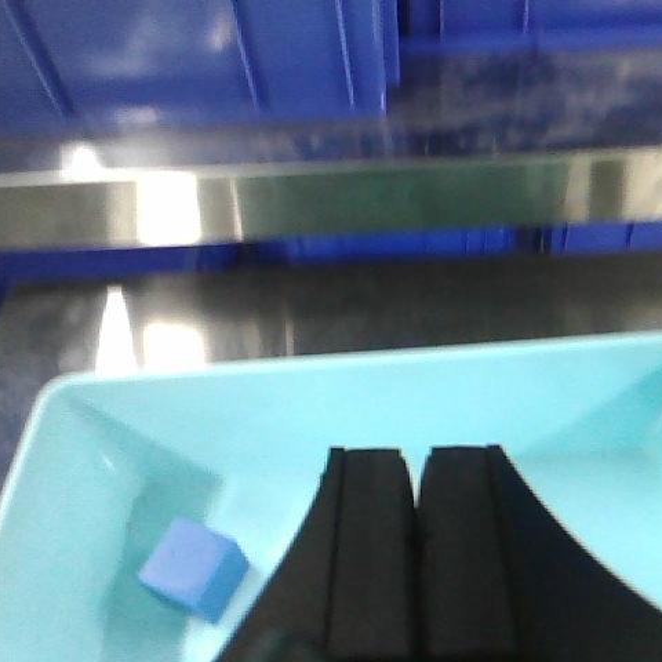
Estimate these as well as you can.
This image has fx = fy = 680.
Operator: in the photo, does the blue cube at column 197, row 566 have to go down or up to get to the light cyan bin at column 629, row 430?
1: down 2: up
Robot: 2: up
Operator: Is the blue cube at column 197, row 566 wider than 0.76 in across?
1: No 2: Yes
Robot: 2: Yes
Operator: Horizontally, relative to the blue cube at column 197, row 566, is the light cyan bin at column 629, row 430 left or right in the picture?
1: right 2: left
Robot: 1: right
